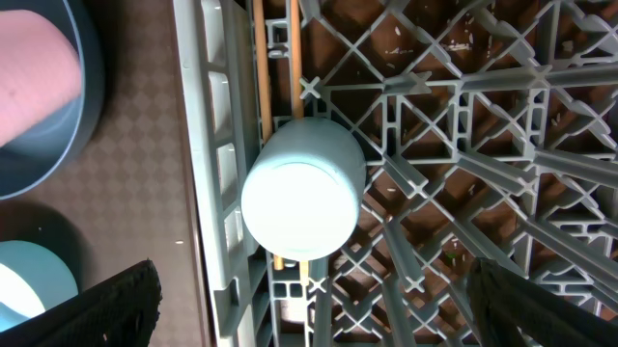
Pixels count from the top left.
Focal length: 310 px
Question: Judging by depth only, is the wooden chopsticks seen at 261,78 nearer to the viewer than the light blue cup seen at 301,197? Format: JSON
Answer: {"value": false}

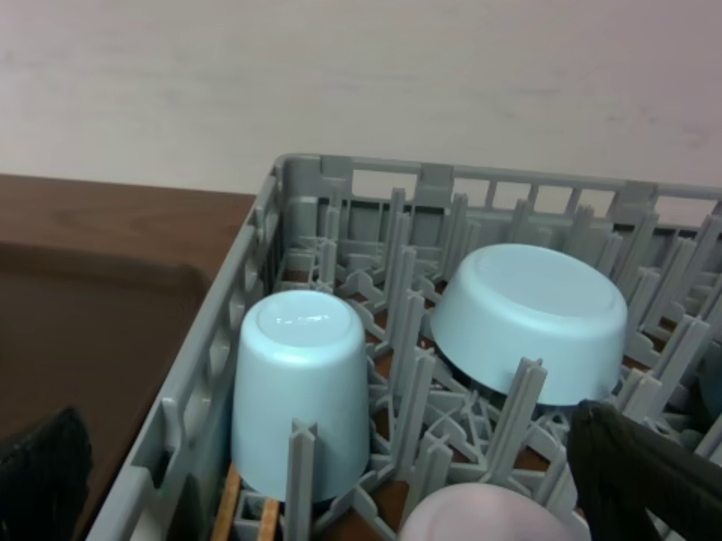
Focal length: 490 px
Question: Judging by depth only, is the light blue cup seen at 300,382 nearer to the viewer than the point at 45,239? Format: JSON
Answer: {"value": true}

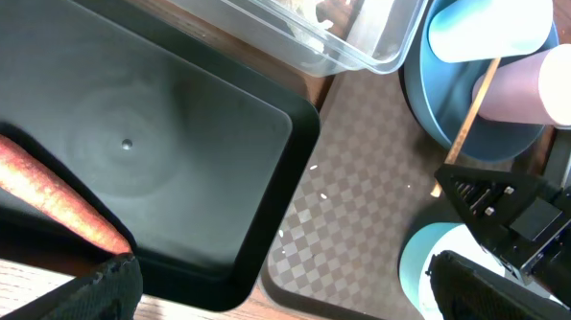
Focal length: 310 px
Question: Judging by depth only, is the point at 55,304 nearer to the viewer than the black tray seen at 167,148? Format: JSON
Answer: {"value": true}

